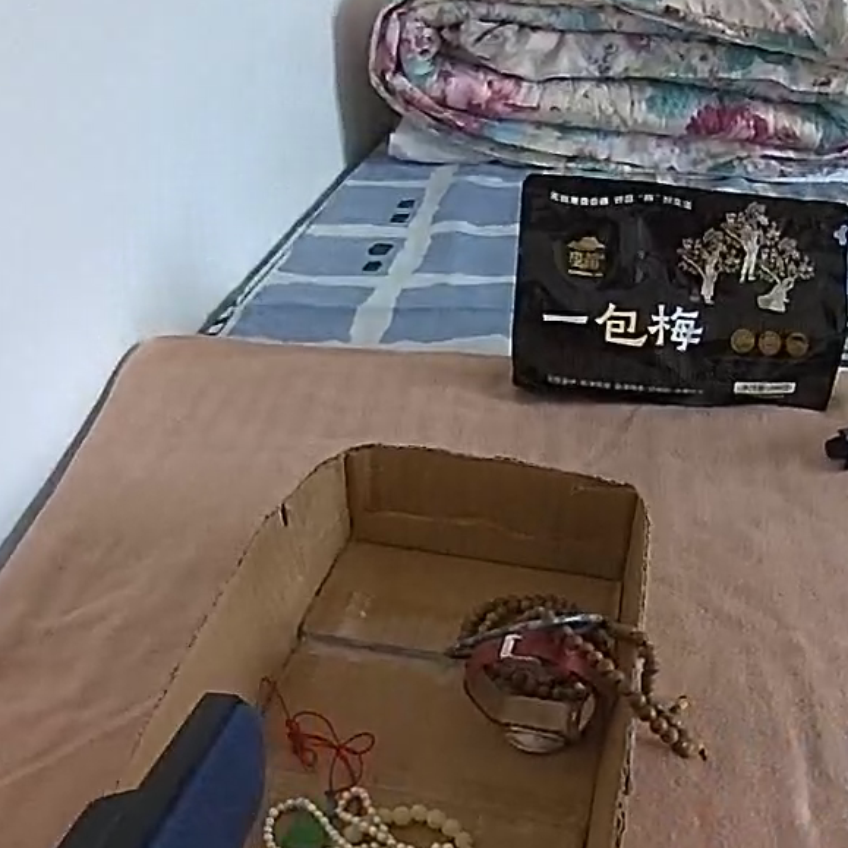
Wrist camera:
**Question:** Looking at this photo, is the sheet at <404, 251> or the quilt at <639, 53> farther from where the picture was taken?
**Answer:** the quilt

**Question:** Estimate the bag at <683, 302>'s real width, not how big it looks in the image. (in centimetres) Round it.
**Answer:** 15 centimeters

**Question:** How far from the camera would you say the bag at <683, 302> is? (in centimetres) Round it.
**Answer:** 61 centimeters

**Question:** How far away from the viewer does the brown cardboard box at <258, 602> sit? (in centimetres) Round it.
**Answer:** 40 centimeters

**Question:** distance camera the pink blanket at <844, 662>
(in centimetres) Round it.
**Answer:** 44 centimeters

